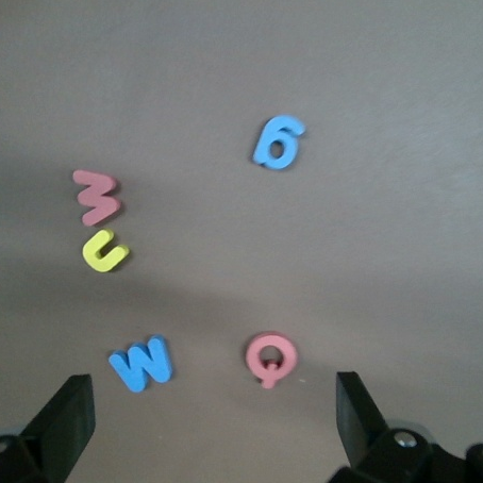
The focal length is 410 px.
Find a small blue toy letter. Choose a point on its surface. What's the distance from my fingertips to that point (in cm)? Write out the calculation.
Where the fingertips would meet: pixel (215, 379), depth ≈ 16.4 cm
Small blue toy letter: pixel (132, 363), depth ≈ 27.8 cm
Forward = object depth - fingertip depth = 27.8 - 16.4 = 11.4 cm
Right of the fingertips ≈ -6.4 cm
Down from the fingertips ≈ 3.1 cm
Distance = √(forward² + right² + down²) = √(11.4² + (-6.4)² + 3.1²) = 13.4 cm
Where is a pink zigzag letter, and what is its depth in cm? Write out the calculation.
Location: (102, 184)
Opposite edges: (93, 172), (103, 220)
Span in pixels = √((103 - 93)² + (220 - 172)²) = 49 px
Real span ≈ 3.1 cm
Depth = focal length · real span / span in pixels = 410 · 3.1 / 49 = 25.9 cm
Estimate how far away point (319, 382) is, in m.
0.285
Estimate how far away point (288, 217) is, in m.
0.268
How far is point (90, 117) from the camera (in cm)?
26.1
